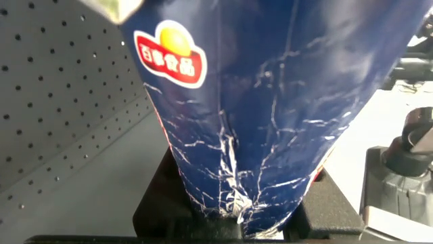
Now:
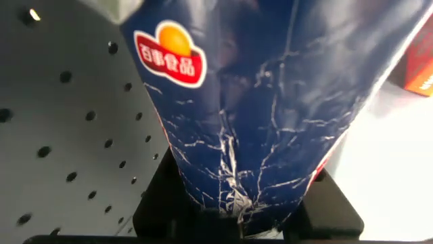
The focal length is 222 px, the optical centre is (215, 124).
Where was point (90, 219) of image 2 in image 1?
[73, 114]
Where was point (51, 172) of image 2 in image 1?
[62, 79]
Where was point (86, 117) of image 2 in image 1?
[77, 62]
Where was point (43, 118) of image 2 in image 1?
[63, 57]
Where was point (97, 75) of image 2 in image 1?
[82, 46]
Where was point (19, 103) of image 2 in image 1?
[57, 49]
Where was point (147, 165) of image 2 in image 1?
[103, 99]
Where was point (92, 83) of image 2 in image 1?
[80, 49]
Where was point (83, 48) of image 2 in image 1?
[78, 36]
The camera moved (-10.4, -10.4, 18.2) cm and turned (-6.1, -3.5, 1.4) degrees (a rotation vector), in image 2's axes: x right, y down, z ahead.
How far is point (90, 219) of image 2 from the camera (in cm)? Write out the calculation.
Match in image 1: (73, 114)
Lens distortion: small
Corrected for the turn = (73, 114) rotated by (6.1, 3.5, -1.4) degrees = (90, 94)
Parallax in y = 94 - 219 = -125 px
Pixels from centre = 94 - 124 = -30 px
Depth = (focal length * move down - pixels from centre * move ahead) / parallax = (222 * (-10.4) - (-30) * 18.2) / (-125) = (-2308.8 - (-546)) / (-125) = -1762.8 / (-125) = 14.1 cm
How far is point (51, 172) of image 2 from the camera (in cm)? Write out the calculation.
Match in image 1: (62, 79)
Lens distortion: small
Corrected for the turn = (62, 79) rotated by (6.1, 3.5, -1.4) degrees = (76, 60)
Parallax in y = 60 - 172 = -112 px
Pixels from centre = 60 - 124 = -64 px
Depth = (focal length * move down - pixels from centre * move ahead) / parallax = (222 * (-10.4) - (-64) * 18.2) / (-112) = (-2308.8 - (-1164.8)) / (-112) = -1144 / (-112) = 10.2 cm
